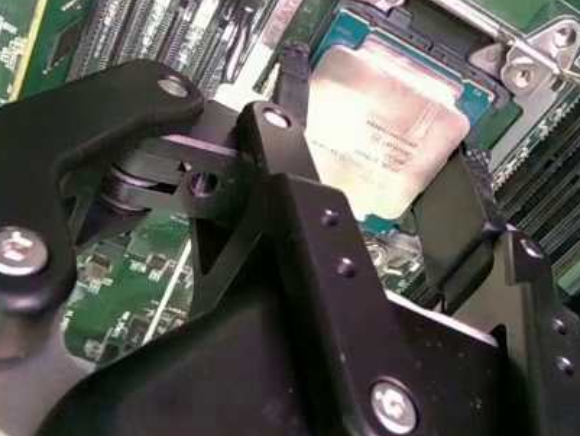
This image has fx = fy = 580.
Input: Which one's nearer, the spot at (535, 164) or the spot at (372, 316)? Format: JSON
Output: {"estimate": "spot at (372, 316)"}
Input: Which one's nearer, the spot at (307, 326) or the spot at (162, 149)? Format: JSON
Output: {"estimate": "spot at (307, 326)"}
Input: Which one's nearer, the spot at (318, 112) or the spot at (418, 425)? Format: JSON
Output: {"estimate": "spot at (418, 425)"}
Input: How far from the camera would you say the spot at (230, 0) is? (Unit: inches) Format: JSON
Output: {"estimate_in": 5.3}
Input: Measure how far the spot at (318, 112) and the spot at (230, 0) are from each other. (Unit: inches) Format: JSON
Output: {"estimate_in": 1.3}
